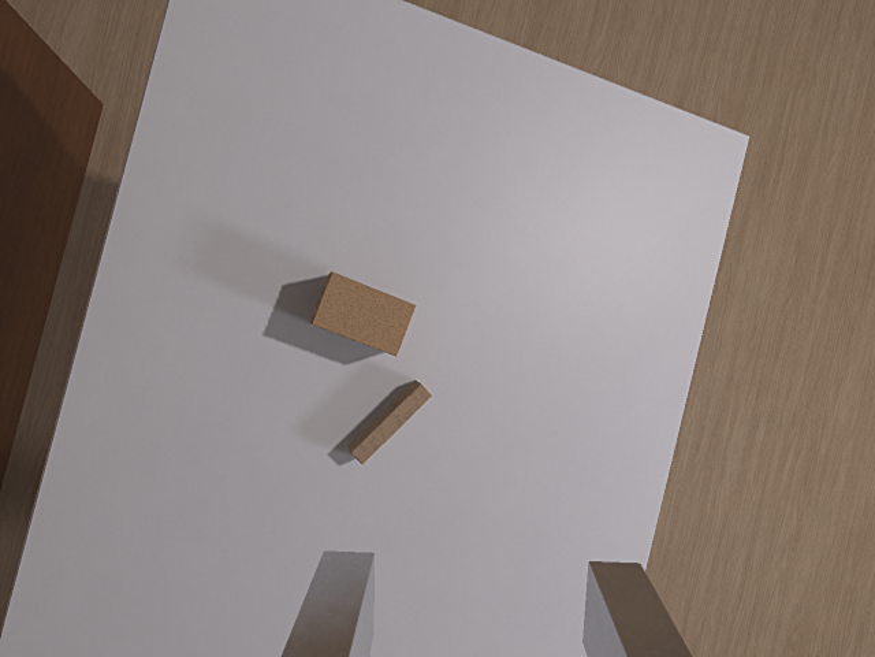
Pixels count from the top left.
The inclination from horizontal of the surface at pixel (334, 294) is 0°.
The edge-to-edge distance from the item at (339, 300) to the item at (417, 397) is 3.3 centimetres.
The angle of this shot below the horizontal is 76°.
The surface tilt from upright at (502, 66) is 90°.
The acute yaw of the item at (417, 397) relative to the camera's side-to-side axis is 43°.
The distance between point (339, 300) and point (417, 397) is 10.2 centimetres.
